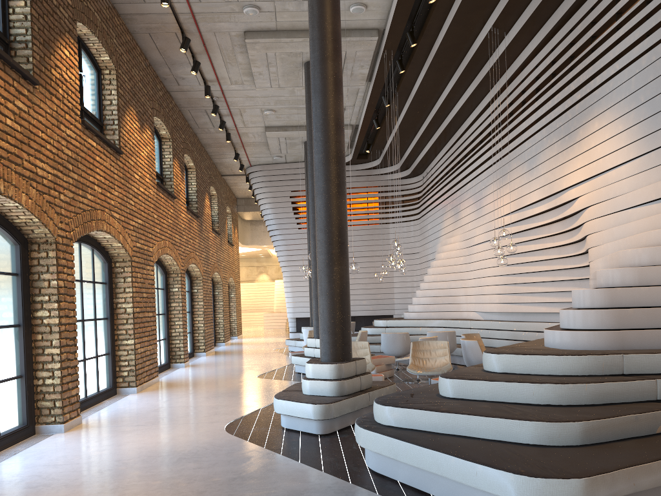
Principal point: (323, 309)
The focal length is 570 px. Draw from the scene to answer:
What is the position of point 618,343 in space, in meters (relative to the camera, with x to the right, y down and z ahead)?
(2.47, 0.29, 4.77)

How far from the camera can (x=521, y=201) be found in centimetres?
963

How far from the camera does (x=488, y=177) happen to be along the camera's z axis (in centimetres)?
1123

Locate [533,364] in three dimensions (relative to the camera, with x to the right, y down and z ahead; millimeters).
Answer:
(1725, 452, 4684)

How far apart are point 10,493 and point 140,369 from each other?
530 cm

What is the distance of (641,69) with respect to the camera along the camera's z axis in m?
6.15

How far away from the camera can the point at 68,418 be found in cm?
667

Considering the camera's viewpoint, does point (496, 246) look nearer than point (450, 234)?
Yes

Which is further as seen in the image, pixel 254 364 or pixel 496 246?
pixel 254 364

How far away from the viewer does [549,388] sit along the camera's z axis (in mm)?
4289

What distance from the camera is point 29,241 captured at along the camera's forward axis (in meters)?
6.52

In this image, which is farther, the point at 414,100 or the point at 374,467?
the point at 414,100

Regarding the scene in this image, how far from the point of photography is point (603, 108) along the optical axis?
6938 mm

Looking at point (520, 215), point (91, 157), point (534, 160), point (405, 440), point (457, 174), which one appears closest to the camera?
point (405, 440)

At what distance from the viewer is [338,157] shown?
6489 millimetres

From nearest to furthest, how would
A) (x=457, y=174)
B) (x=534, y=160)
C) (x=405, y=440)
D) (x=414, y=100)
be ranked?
(x=405, y=440) < (x=534, y=160) < (x=414, y=100) < (x=457, y=174)

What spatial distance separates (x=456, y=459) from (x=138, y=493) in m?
2.37

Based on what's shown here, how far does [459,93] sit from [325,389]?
8.10 m

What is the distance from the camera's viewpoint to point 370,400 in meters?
6.59

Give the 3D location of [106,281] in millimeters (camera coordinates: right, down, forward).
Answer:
(-3510, -457, 9177)

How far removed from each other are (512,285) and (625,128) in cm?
453

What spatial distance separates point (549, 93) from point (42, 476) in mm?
8169

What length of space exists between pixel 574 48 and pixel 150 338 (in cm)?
816
